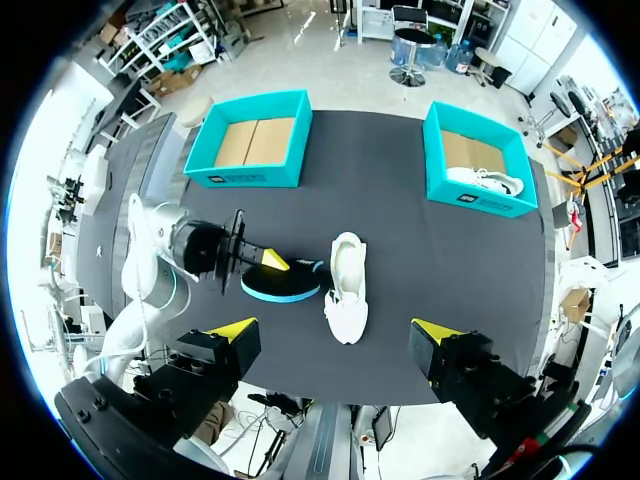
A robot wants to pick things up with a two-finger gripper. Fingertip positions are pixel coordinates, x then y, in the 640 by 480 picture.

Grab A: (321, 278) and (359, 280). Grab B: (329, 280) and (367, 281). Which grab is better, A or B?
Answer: B

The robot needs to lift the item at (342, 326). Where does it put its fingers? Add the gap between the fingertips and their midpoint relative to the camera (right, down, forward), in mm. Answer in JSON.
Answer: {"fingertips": [[330, 281], [367, 282]], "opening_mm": 88, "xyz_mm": [30, 85, 493]}

